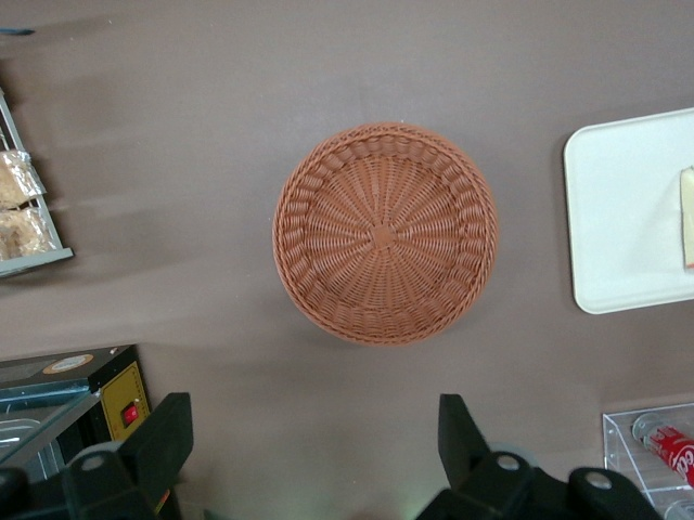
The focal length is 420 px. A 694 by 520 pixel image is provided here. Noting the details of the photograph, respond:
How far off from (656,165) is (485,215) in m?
0.262

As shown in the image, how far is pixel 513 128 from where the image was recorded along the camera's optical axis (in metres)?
0.574

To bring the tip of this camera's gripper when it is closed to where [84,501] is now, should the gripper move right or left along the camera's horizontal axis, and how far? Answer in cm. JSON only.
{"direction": "left", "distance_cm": 4.5}

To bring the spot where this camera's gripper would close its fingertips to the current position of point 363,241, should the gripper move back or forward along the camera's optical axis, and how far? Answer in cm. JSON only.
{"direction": "forward", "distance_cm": 43.0}

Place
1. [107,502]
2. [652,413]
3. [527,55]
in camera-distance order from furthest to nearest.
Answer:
[652,413] → [527,55] → [107,502]

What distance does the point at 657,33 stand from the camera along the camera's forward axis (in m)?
0.548

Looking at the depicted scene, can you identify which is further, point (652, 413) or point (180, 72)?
point (652, 413)

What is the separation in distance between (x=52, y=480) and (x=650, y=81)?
723mm

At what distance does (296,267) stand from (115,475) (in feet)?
1.575

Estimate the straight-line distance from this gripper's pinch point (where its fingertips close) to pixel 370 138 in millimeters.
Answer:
426

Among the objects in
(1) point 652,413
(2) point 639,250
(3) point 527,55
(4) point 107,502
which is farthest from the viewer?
(1) point 652,413

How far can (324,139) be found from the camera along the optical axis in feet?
1.910

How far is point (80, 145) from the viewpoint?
59.0cm

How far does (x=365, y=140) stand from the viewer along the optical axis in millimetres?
531

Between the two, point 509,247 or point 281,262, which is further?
point 509,247

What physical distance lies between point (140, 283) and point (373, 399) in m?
0.396

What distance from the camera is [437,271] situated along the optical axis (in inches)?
23.59

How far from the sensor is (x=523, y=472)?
0.328 feet

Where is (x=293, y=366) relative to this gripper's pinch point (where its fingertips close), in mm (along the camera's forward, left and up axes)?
(484, 75, -103)

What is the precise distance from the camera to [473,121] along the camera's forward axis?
57.3 centimetres

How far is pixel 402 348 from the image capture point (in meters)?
0.638

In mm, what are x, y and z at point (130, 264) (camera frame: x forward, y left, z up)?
(622, 326, 1)

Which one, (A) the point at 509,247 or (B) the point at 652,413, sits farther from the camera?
(B) the point at 652,413

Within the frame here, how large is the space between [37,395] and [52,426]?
9.2 cm

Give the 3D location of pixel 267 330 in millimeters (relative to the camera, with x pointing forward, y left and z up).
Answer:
(638, 125, -99)

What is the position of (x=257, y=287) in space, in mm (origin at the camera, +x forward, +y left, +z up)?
(625, 137, -33)

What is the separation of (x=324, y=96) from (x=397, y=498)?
635mm
